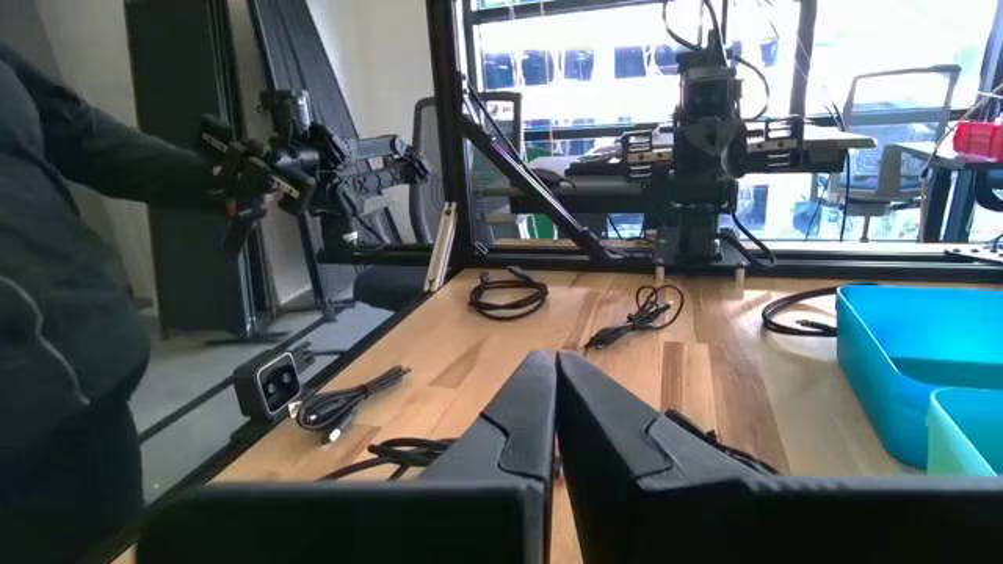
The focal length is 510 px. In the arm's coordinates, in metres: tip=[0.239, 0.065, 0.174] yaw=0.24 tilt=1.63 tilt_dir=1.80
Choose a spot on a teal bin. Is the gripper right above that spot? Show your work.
Teal bin: at (966, 409)
Where the gripper would land: below the picture
Error right in the picture ≈ 0.260 m
Error up in the picture ≈ 0.172 m
Picture right, in the arm's axes = (cos(yaw), sin(yaw)) = (cos(0.24), sin(0.24)) = (0.971, 0.238)
Picture up, in the arm's axes = (-sin(yaw), cos(yaw)) = (-0.238, 0.971)
Move = error right · picture right + error up · picture up = 0.260 · (0.971, 0.238) + 0.172 · (-0.238, 0.971) = (0.212, 0.229) m
Goal = tip + move = (0.239, 0.065) + (0.212, 0.229) = (0.451, 0.294) m
Distance to move = √(0.212² + 0.229²) = 0.312 m
Lined up (within 0.02 m)? 0.312 ≥ 0.02, so no
